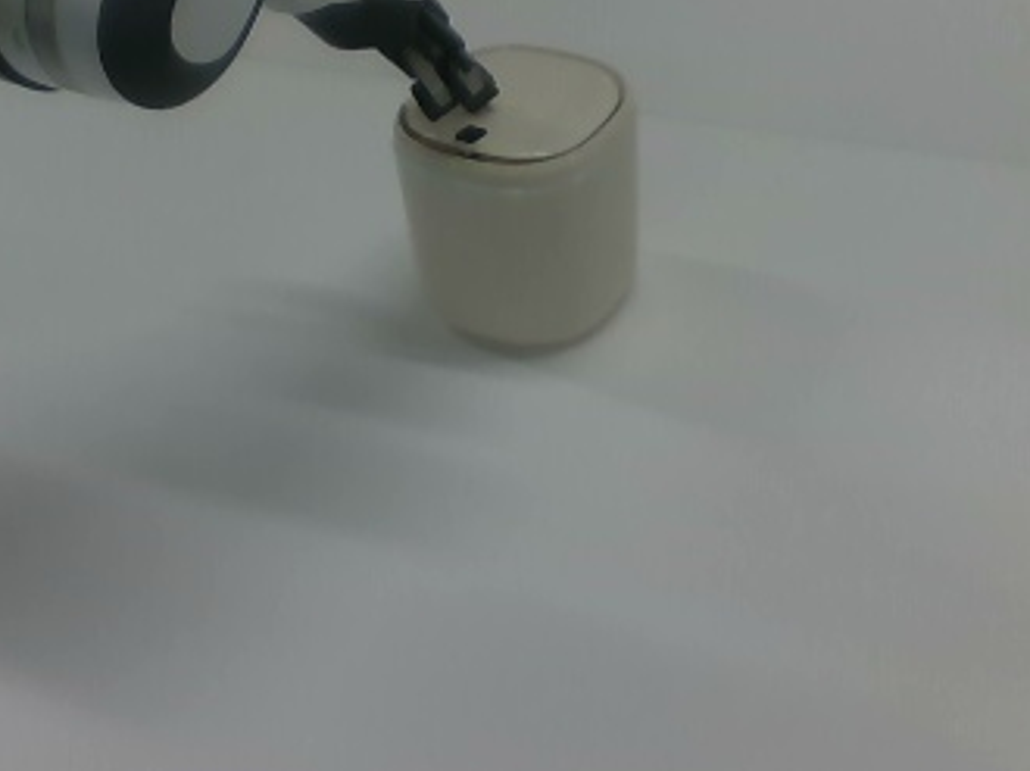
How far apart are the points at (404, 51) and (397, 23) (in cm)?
2.2
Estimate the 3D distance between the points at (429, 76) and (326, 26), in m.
0.07
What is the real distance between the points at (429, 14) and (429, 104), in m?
0.05
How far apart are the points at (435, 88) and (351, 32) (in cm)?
5.8
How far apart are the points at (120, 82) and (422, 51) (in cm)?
21.3
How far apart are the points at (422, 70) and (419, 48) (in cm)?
1.3
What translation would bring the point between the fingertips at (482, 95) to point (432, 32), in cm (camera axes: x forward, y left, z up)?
-8.2, 3.4, 3.0
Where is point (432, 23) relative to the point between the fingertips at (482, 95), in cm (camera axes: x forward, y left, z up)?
-9.0, 3.4, 3.5
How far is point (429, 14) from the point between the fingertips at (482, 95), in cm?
10.7
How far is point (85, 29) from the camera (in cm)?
81.8
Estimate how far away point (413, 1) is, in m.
0.97
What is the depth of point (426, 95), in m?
1.01
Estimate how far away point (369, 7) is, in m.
0.95
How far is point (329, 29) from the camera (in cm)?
96.6
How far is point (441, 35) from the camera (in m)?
1.02
